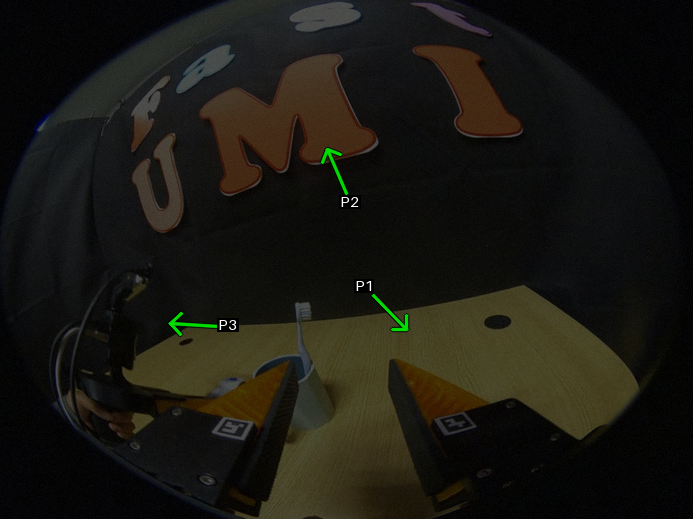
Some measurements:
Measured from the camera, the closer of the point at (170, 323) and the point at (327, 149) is the point at (327, 149).
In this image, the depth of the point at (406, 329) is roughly 17.4 inches.
